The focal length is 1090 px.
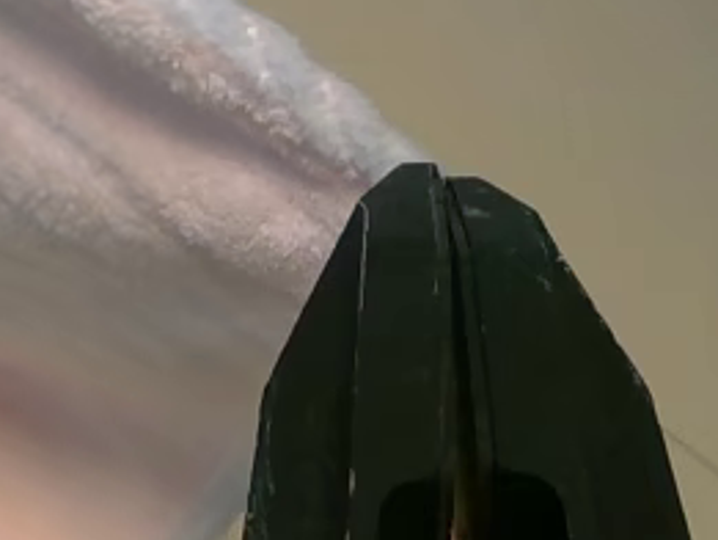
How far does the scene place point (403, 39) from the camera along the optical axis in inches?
21.05

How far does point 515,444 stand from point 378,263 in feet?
0.08

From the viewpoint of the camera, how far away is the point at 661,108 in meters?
0.65

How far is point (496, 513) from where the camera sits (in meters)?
0.08

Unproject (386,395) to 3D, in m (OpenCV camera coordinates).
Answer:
(0.002, 0.010, 0.086)

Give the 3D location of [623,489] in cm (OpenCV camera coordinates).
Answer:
(1.8, 1.5, 7.9)

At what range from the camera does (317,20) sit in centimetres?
50.2

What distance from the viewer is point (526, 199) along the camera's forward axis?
0.49m

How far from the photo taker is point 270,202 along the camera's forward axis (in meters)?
0.15

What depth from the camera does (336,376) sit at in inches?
3.59

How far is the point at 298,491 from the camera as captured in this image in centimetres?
8.2

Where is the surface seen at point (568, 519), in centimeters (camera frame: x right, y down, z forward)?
(1.4, 1.7, 7.6)

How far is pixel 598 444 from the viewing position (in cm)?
8.2
